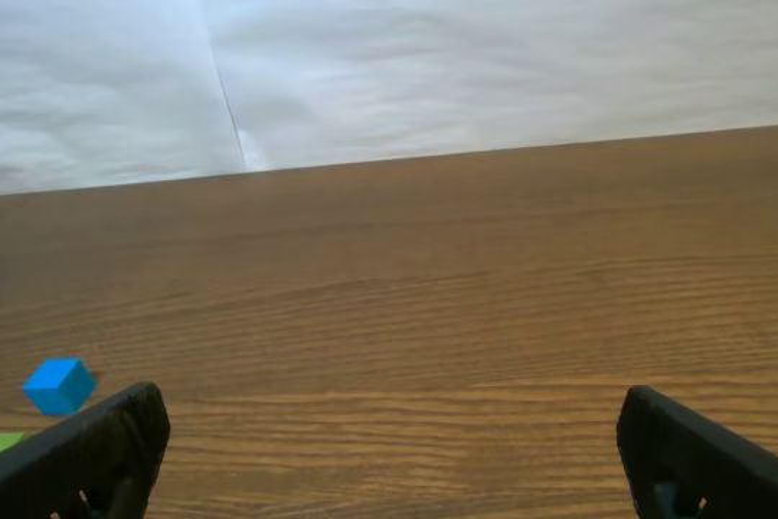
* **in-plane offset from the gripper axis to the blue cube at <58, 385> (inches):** 8.8 left and 5.7 down
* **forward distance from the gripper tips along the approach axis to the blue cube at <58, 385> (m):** 0.159
